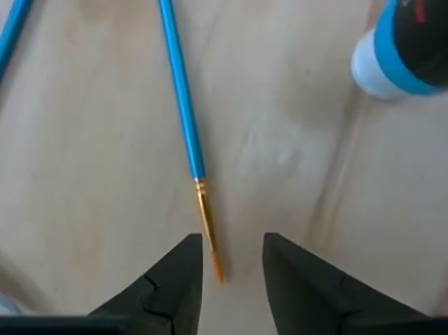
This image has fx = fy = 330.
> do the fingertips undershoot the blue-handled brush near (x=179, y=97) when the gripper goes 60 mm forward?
nope
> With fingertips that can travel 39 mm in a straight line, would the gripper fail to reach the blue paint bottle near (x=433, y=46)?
yep
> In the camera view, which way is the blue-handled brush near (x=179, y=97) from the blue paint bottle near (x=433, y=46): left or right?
left
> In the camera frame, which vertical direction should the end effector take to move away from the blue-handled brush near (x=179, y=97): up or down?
down
